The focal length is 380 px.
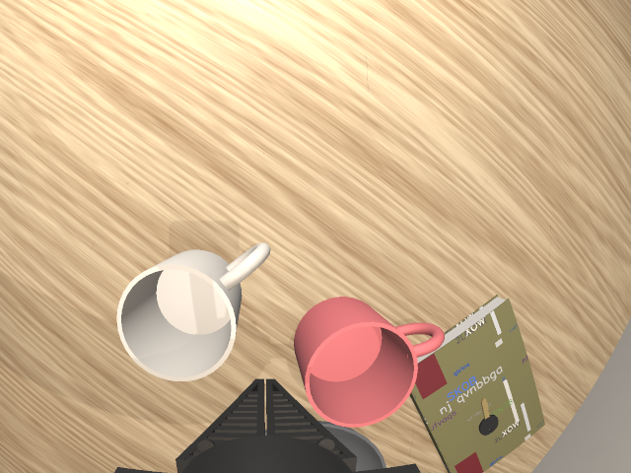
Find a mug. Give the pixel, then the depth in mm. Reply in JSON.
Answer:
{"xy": [185, 312], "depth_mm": 301}

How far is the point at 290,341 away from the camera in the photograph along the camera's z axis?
32.1 centimetres

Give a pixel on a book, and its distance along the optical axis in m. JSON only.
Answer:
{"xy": [473, 376], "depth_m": 0.330}

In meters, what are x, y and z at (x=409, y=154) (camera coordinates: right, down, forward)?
(0.085, -0.073, 0.327)

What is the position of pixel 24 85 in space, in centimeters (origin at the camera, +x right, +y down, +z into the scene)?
(-27.4, -14.8, 26.6)

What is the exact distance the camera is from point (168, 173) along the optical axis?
11.66 inches

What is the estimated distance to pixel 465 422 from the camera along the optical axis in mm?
333

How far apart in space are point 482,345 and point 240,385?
0.748 ft

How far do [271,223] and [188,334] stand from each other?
11.8 centimetres

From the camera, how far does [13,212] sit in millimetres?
273

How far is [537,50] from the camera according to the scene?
0.346m

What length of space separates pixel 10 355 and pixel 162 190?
0.237m

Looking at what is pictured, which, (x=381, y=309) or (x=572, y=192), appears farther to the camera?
(x=572, y=192)

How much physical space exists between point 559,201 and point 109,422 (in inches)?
20.32

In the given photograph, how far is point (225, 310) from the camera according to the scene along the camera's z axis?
1.005 ft

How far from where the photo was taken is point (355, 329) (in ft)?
1.065

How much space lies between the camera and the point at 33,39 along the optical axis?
26.4cm

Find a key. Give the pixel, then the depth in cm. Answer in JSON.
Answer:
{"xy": [487, 421], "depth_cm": 33.4}
